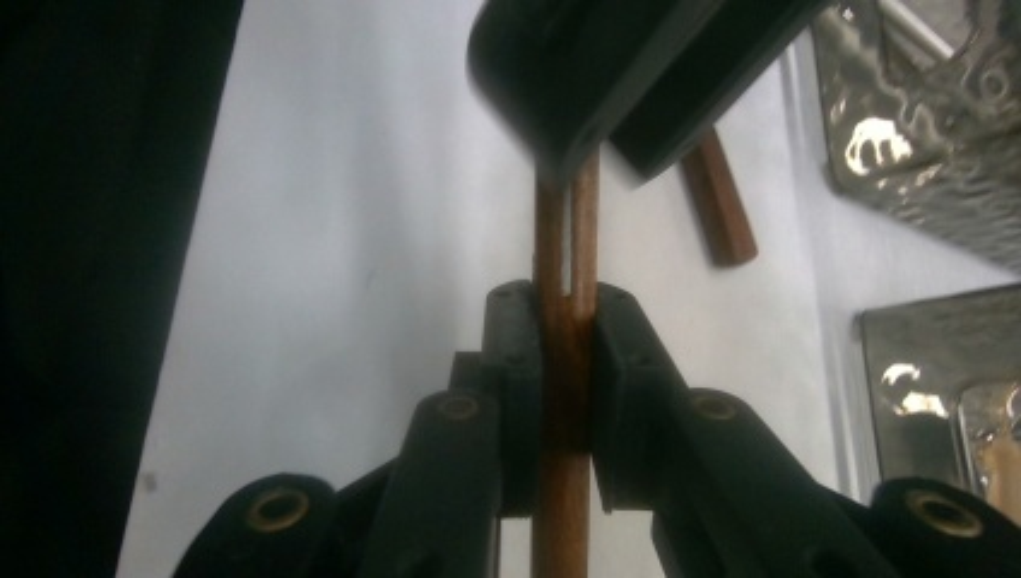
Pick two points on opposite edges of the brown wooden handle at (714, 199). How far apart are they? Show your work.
Actual size ≈ 1.5 cm
Edges: (696, 206), (737, 192)
Size in pixels = √((737 - 696)² + (206 - 192)²) = 43 px
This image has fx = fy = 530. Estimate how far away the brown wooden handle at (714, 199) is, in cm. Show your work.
Distance from the camera = focal length × actual size / size in pixels = 530 × 1.5 / 43 = 18.5 cm
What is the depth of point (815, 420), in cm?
19.5
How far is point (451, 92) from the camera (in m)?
0.144
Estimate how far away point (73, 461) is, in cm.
8.8
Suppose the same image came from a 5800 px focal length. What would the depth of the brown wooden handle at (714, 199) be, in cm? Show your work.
Distance from the camera = focal length × actual size / size in pixels = 5800 × 1.5 / 43 = 202.3 cm
